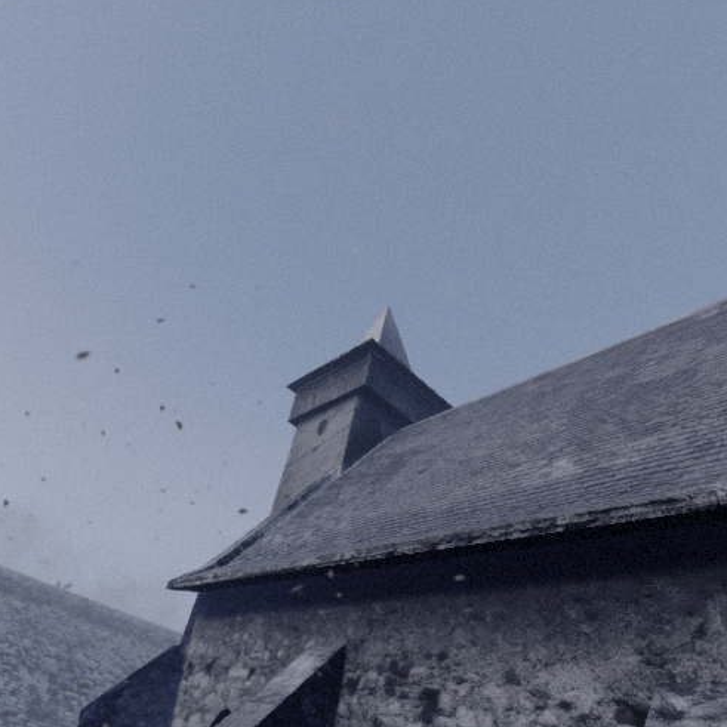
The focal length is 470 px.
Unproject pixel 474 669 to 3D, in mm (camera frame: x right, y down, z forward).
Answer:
(1076, 3052, 4985)

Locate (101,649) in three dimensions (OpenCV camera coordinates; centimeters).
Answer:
(-1249, 1357, 2218)

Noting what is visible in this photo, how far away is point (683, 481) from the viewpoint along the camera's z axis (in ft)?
14.9

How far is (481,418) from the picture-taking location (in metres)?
11.0

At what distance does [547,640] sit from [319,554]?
3.28m

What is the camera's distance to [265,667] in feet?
23.5

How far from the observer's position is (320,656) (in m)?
6.20

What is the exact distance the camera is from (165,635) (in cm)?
2572

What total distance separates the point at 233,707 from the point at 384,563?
11.3 ft

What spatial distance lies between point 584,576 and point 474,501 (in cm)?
198

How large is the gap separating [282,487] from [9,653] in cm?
1473

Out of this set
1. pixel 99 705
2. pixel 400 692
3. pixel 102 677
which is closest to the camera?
pixel 400 692

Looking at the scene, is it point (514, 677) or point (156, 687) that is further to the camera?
point (156, 687)

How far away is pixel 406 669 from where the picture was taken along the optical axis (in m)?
5.51

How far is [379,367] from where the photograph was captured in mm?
15487

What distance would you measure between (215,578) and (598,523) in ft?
21.4

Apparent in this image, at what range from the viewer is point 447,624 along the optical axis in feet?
17.9

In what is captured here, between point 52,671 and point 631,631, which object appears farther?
point 52,671

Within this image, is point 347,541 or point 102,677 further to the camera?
point 102,677

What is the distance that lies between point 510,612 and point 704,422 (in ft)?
9.68

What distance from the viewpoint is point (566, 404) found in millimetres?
8757

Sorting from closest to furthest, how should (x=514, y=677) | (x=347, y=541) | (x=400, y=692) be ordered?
(x=514, y=677), (x=400, y=692), (x=347, y=541)

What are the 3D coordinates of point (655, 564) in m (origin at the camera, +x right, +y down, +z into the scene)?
(2.49, 1.73, 4.40)
